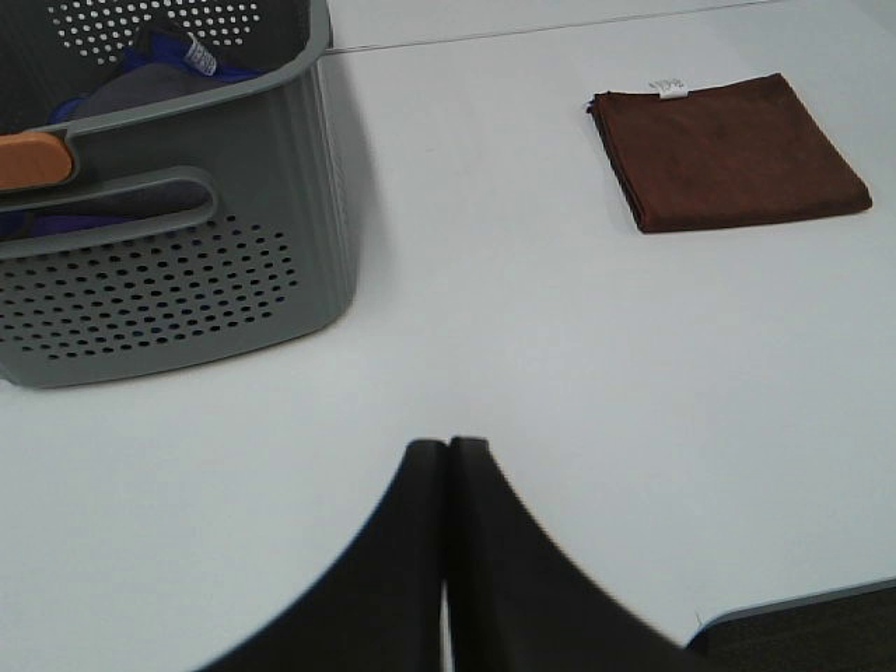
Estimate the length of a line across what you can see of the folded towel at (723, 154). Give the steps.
Real span ≈ 17.1 cm
Edge pixels: (612, 166), (832, 143)
Span in pixels = √((832 - 612)² + (166 - 143)²) = 221 px
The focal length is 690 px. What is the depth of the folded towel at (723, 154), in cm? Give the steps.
Distance = focal length × real span / span in pixels = 690 × 17.1 / 221 = 53.4 cm
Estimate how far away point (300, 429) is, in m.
0.413
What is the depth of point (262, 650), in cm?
6.2
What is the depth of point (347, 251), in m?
0.456
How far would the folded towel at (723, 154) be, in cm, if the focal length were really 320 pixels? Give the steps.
Distance = focal length × real span / span in pixels = 320 × 17.1 / 221 = 24.8 cm
